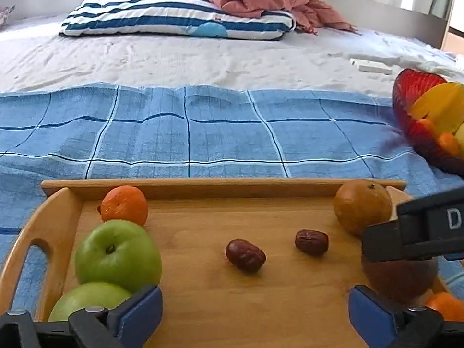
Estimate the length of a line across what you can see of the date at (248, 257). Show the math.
Actual span ~ 3.0 cm
Endpoints: (228, 244), (261, 266)
Apparent span = sqrt((261 - 228)**2 + (266 - 244)**2) = 40 px
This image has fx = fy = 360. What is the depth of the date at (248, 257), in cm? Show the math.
Depth = focal length * actual span / apparent span = 360 * 3.0 / 40 = 27.0 cm
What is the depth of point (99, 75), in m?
0.613
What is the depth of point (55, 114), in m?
0.430
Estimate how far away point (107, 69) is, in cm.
64.1
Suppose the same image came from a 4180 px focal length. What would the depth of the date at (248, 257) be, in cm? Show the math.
Depth = focal length * actual span / apparent span = 4180 * 3.0 / 40 = 313.5 cm
